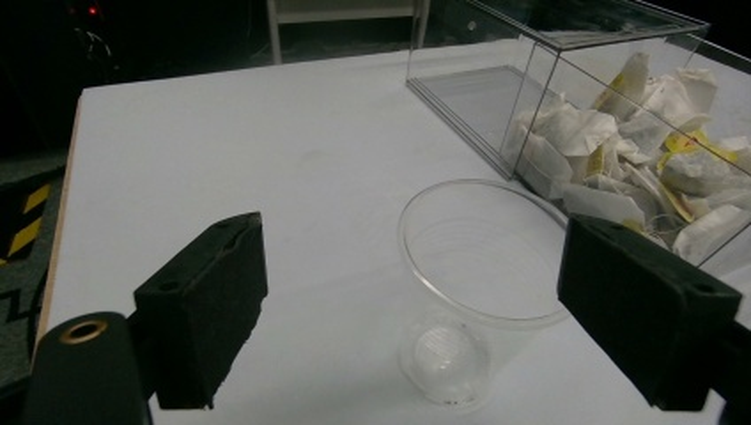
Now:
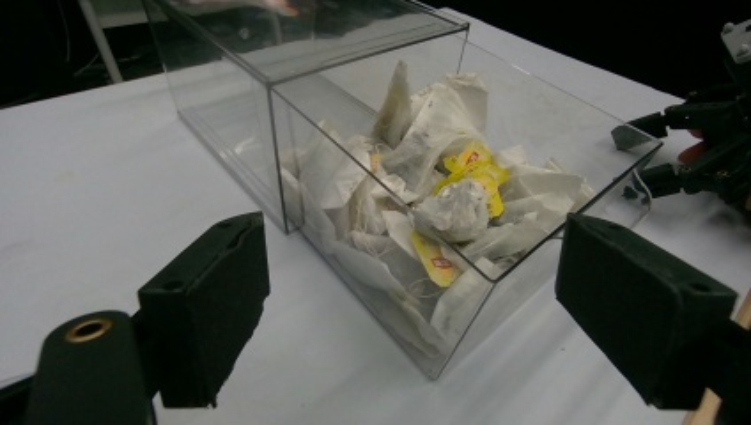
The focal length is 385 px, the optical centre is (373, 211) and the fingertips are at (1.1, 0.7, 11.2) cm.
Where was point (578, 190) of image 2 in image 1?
out of view
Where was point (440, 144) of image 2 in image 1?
[677, 120]
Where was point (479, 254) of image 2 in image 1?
[719, 204]
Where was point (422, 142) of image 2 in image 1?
[658, 117]
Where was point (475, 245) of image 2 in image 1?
[714, 197]
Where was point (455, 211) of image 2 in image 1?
[707, 164]
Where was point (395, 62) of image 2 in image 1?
[631, 54]
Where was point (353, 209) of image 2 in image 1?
[595, 160]
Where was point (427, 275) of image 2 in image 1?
[673, 210]
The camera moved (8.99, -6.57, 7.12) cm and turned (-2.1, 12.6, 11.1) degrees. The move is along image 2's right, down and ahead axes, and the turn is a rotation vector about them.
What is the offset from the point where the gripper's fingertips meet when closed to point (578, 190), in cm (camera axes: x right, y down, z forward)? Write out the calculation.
Match in image 1: out of view, so can't triangulate
Depth ~ 19.8 cm
Right of the camera = (x - centre x) * depth / focal length = (578 - 373) * 19.8 / 385 = 10.5 cm
Down from the camera = (y - centre y) * depth / focal length = (190 - 211) * 19.8 / 385 = -1.1 cm
Offset = (right, down, depth) - fingertips = (10.5, -1.1, 19.8) - (1.1, 0.7, 11.2) = (9.4, -1.8, 8.6) cm
Is that point where the fingertips would close? no
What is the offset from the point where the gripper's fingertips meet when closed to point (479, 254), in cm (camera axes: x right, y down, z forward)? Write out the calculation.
Match in image 1: (719, 204)
Lens distortion: small
Without the rotation = (719, 204) rotated by (2.1, -12.6, -11.1) degrees = (583, 142)
Parallax in y = 142 - 254 = -112 px
Pixels from centre = 142 - 211 = -69 px
Depth = (focal length * move down - pixels from centre * move ahead) / parallax = (385 * (-6.57) - (-69) * 7.12) / (-112) = (-2529.45 - (-491.28)) / (-112) = -2038.17 / (-112) = 18.2 cm
Right of the camera = (x - centre x) * depth / focal length = (479 - 373) * 18.2 / 385 = 5.0 cm
Down from the camera = (y - centre y) * depth / focal length = (254 - 211) * 18.2 / 385 = 2.0 cm
Offset = (right, down, depth) - fingertips = (5.0, 2.0, 18.2) - (1.1, 0.7, 11.2) = (3.9, 1.3, 7.0) cm
Is that point where the fingertips would close? no
